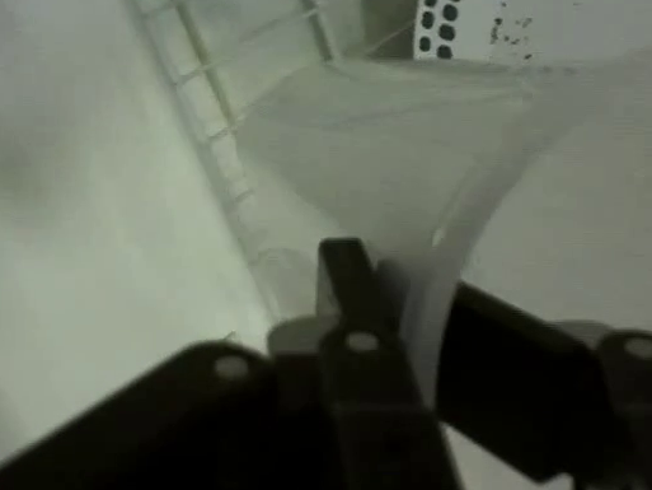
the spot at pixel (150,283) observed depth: 46.6 centimetres.
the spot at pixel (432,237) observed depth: 15.0 centimetres.
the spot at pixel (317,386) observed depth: 12.6 centimetres.
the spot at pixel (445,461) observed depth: 9.8 centimetres.
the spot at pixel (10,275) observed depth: 42.6 centimetres.
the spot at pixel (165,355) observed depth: 47.5 centimetres.
